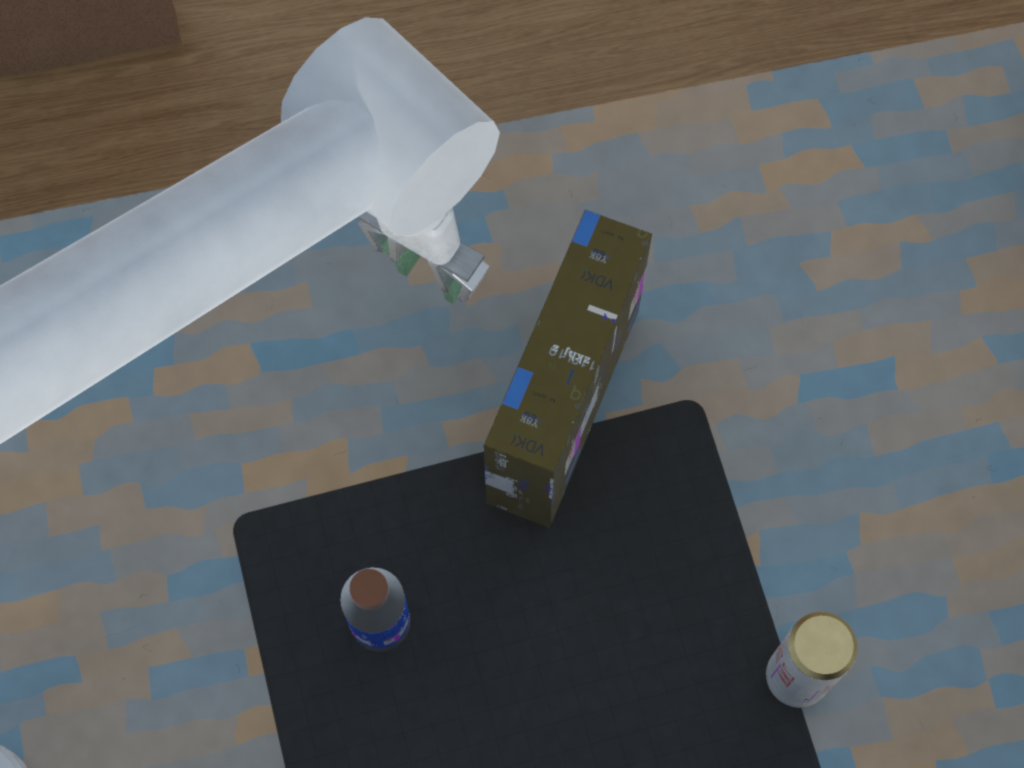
**Can you tell me whether the bottle @ (375, 609) or pixel (258, 104) is closer to the camera?
(A) the bottle @ (375, 609)
(B) pixel (258, 104)**
A

**The can @ (811, 659) — depth?
(A) 42 centimeters
(B) 75 centimeters
(C) 133 centimeters
(D) 24 centimeters**
C

**What is the depth value of pixel (592, 399)?
(A) 67 centimeters
(B) 14 centimeters
(C) 144 centimeters
(D) 31 centimeters**
C

**From where this photo was taken, how far away is the box @ (565, 368)?
(A) 97 centimeters
(B) 137 centimeters**
B

**What distance separates pixel (791, 672) from the camera?
(A) 135 centimeters
(B) 356 centimeters
(C) 83 centimeters
(D) 220 centimeters**
A

